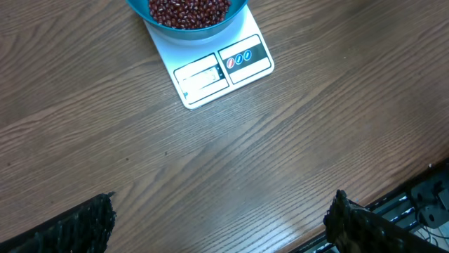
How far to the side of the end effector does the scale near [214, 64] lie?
left by 0.6 inches

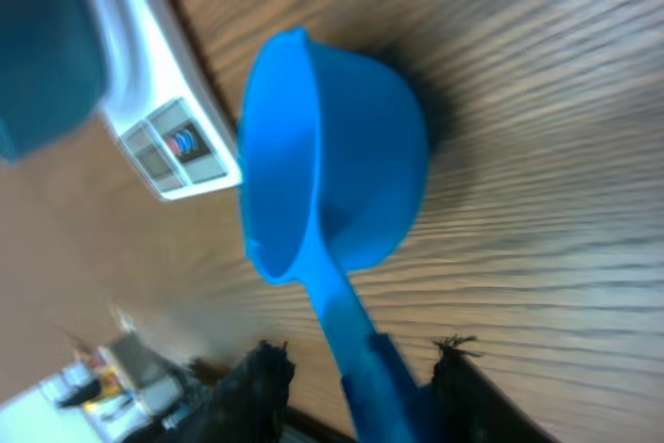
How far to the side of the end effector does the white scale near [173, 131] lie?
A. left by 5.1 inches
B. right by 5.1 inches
A. left by 5.1 inches

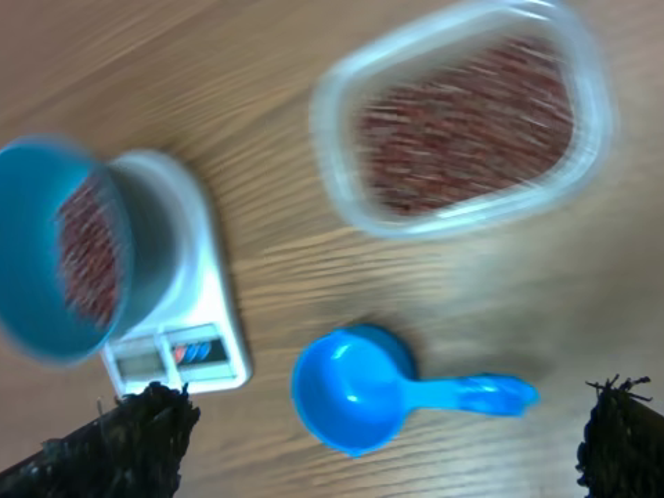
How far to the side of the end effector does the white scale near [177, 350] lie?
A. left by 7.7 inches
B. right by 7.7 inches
A. left by 7.7 inches

